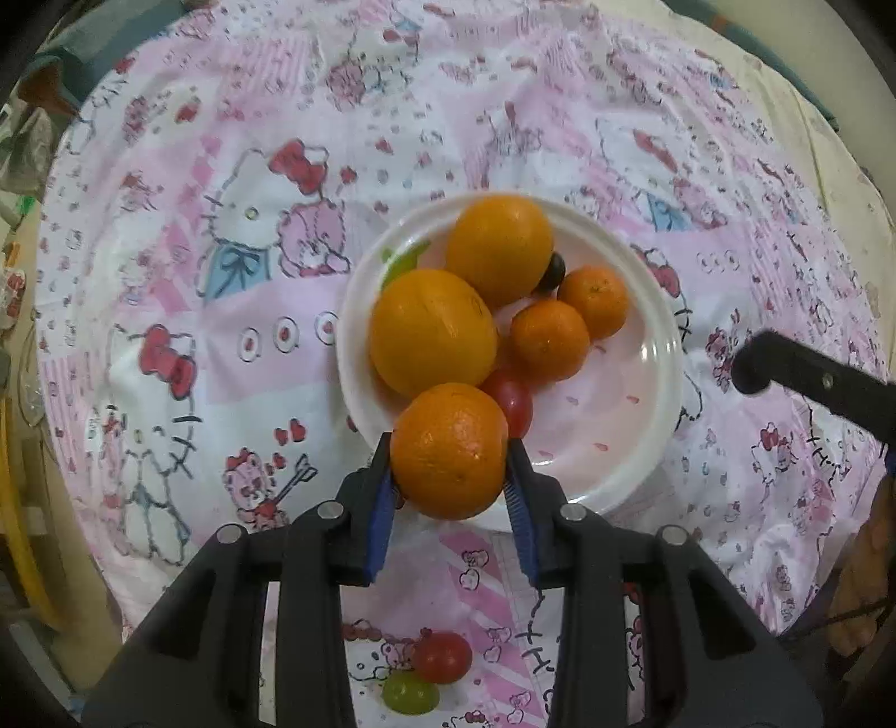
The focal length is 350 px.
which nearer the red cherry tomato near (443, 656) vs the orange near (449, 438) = The orange.
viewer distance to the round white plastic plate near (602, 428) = 18 cm.
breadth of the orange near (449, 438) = 4 cm.
